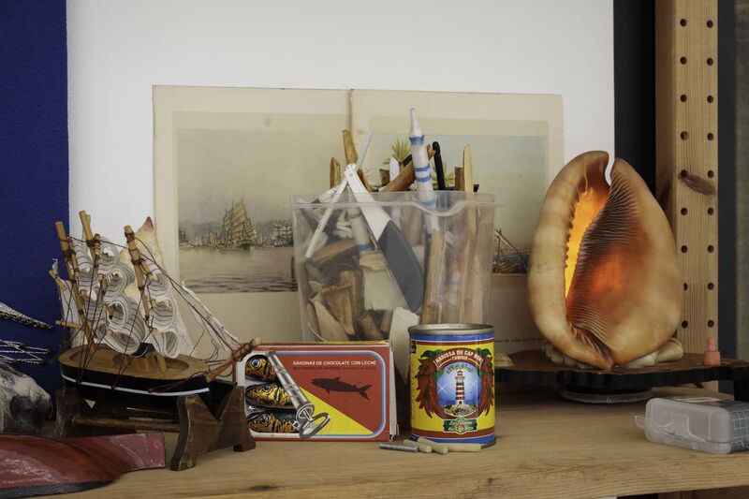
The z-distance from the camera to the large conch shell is 123cm.
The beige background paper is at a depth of 128cm.
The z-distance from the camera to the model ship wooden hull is 101cm.
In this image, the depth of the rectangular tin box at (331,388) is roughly 107cm.
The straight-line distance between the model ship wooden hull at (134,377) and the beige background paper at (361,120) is 40cm.
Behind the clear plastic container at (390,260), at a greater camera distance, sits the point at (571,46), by 25cm.
